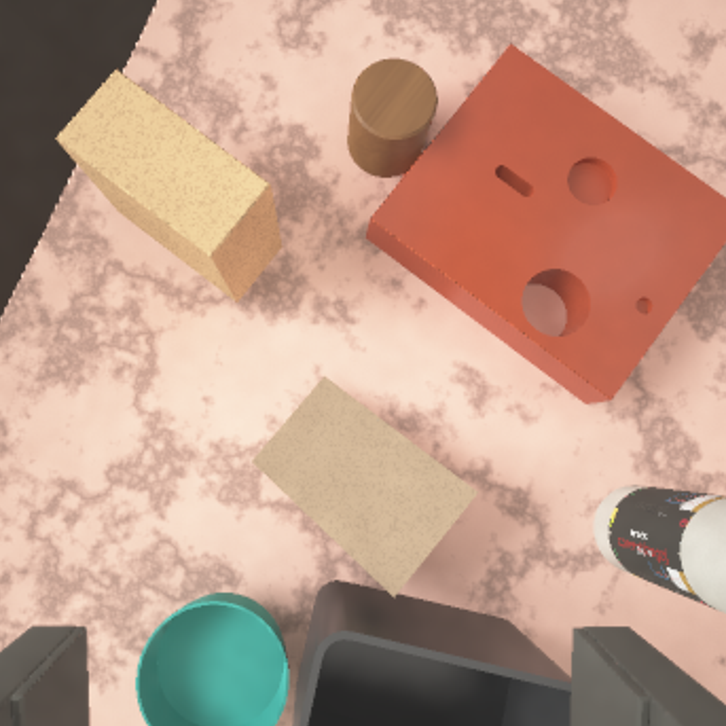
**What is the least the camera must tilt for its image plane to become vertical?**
Approximately 80 deg.

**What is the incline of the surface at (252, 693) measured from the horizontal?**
Approximately 0 deg.

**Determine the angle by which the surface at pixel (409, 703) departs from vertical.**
Approximately 90 deg.

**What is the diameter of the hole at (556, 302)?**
Approximately 3.6cm.

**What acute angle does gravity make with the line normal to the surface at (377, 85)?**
Approximately 0 deg.

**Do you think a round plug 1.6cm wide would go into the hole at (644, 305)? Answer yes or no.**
No.

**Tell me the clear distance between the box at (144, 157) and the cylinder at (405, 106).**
Approximately 6.6cm.

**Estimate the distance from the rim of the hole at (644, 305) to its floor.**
Approximately 0.4cm.

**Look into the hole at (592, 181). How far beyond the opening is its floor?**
Approximately 0.6cm.

